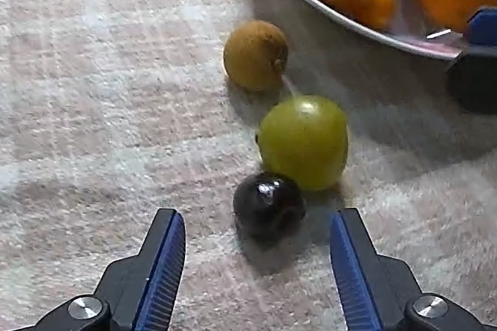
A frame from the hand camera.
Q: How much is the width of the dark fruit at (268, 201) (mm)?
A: 24 mm
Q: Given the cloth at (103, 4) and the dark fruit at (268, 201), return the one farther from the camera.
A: the cloth
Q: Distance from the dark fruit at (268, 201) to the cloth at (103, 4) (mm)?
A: 131 mm
